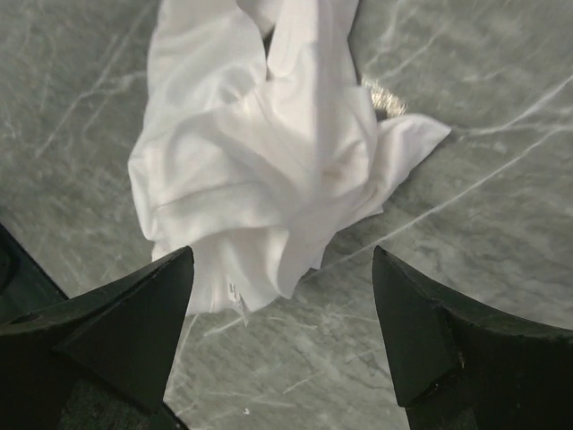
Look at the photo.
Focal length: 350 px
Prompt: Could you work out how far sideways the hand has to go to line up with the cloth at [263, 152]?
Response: Something like 1.3 cm left.

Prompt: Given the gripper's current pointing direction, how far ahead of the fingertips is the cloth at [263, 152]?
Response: Around 7.9 cm forward.

